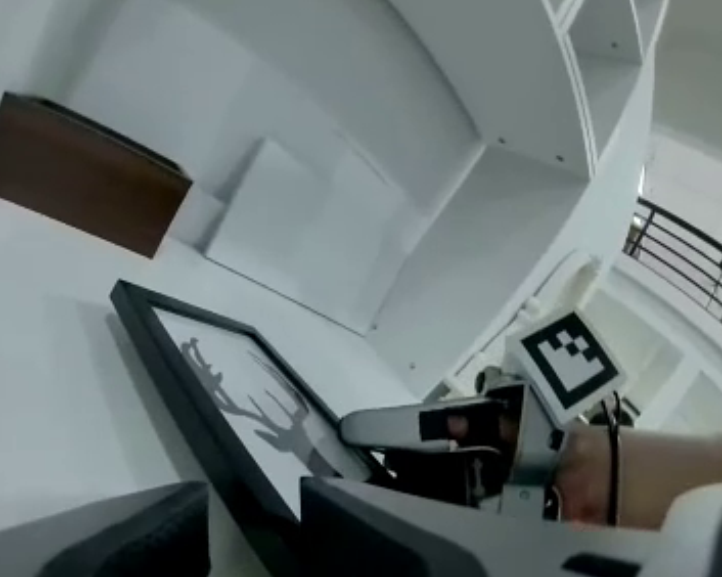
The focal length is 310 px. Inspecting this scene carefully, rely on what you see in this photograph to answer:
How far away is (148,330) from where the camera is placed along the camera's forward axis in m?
0.12

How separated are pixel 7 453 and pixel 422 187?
0.70 m

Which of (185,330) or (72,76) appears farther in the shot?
(72,76)

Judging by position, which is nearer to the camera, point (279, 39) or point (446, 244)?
point (279, 39)

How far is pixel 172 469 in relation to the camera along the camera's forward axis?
10.9 cm

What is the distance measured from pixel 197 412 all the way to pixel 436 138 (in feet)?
2.15

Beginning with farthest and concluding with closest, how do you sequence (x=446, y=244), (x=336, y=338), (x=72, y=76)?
(x=446, y=244) → (x=336, y=338) → (x=72, y=76)

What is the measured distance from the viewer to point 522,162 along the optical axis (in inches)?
24.72

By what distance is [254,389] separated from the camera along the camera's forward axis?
165mm

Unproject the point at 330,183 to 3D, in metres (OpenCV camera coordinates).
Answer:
(-0.046, -0.178, 0.520)

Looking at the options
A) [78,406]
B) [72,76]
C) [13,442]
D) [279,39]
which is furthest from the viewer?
[279,39]

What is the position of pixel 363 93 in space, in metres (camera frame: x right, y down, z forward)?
(0.020, -0.319, 0.486)

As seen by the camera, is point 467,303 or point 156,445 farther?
point 467,303

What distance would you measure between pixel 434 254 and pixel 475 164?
224mm

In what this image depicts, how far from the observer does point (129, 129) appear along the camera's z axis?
1.009 ft

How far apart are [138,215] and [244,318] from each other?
0.522 ft

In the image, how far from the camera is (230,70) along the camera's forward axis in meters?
0.35

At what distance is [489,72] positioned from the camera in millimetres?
475

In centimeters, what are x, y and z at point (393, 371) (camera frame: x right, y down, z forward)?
(7.0, 16.4, 62.9)

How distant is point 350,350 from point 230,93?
1.441 feet

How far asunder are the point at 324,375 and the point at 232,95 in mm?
394

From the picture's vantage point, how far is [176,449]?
12.1 cm

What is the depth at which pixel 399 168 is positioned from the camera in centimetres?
59.8
